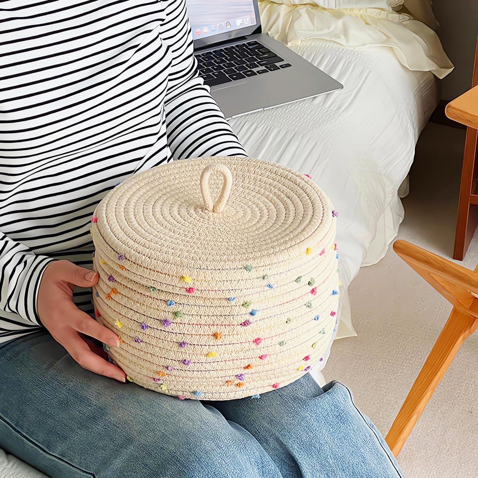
[request] Are the camera and the basket lid @ [212, 216] separated by more than 0.41 meters?
[reply] Yes
[request] What's the 3D distance the basket lid @ [212, 216] to the laptop keyboard @ [236, 63]?
[reply] 0.8 meters
[request] What's the distance to the lid loop handle @ [223, 190] from the camera position?
[reply] 0.9 meters
